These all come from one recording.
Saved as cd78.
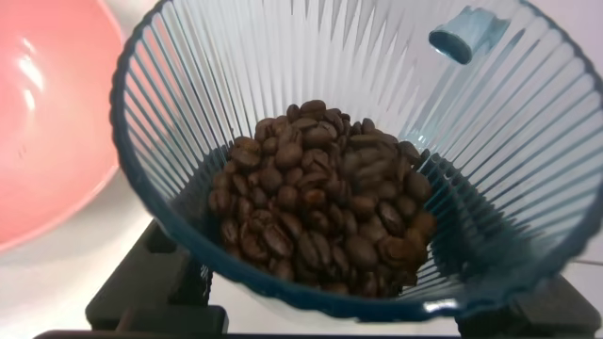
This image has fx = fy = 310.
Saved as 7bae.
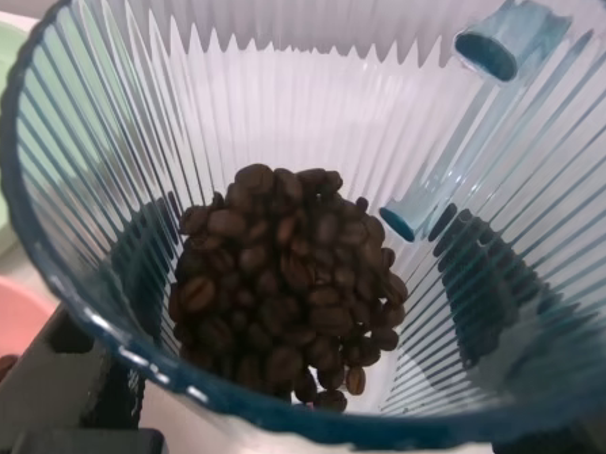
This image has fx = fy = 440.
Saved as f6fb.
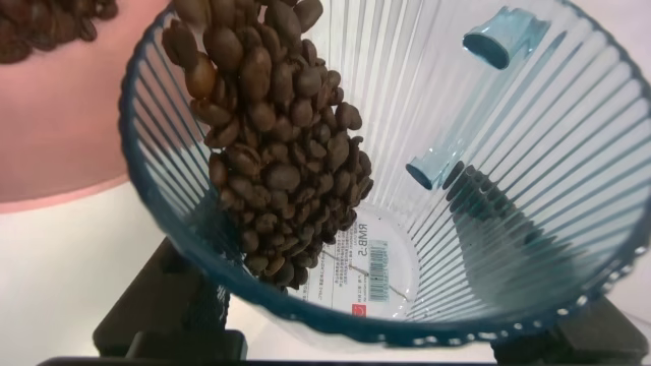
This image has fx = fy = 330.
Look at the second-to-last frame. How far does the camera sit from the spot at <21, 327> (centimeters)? 20.1 cm
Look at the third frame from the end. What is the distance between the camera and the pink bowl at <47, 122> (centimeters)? 17.9 cm
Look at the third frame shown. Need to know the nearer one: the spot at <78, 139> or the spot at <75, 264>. The spot at <78, 139>
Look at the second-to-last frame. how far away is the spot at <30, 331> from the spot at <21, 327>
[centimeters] 0.6 cm
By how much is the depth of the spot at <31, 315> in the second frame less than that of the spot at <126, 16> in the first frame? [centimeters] 3.6 cm
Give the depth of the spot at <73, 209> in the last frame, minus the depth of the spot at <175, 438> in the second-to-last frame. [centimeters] -4.7 cm
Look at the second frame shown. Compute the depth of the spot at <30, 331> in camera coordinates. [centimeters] 20.1 cm
